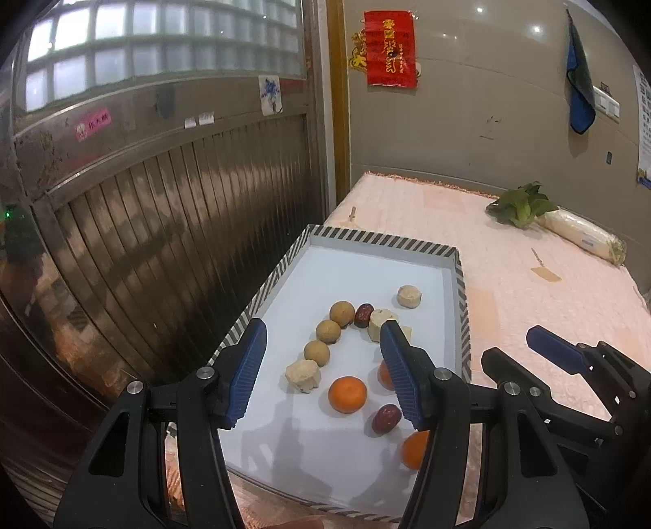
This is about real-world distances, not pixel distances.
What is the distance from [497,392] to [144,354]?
37.9cm

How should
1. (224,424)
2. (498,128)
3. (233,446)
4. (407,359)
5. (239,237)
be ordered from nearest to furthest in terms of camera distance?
1. (224,424)
2. (407,359)
3. (233,446)
4. (239,237)
5. (498,128)

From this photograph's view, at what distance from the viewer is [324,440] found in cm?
17.2

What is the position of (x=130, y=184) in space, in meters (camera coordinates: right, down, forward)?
(-0.224, -0.096, 0.219)

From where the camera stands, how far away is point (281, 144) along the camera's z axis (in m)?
0.51

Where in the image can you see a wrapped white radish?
(582, 238)

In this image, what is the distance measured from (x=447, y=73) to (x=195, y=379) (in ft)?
2.89

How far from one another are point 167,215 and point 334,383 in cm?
28.9

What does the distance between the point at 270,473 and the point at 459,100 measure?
0.92 m

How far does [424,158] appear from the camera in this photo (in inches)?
28.74

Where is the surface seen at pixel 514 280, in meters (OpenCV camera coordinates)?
(0.302, 0.023, 0.308)

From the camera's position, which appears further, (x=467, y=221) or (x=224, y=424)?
(x=467, y=221)

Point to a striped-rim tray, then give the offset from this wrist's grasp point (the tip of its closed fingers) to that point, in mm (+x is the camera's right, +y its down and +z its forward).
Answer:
(383,240), offset (87, -71, 220)

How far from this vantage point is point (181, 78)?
8.80 inches

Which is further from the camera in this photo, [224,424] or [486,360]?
[486,360]

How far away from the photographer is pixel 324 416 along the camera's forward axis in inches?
7.47

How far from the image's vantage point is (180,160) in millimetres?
281

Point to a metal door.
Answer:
[163, 183]

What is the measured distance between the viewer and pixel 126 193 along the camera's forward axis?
0.710 ft

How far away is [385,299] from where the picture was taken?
0.974 feet

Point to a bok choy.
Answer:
[523, 206]
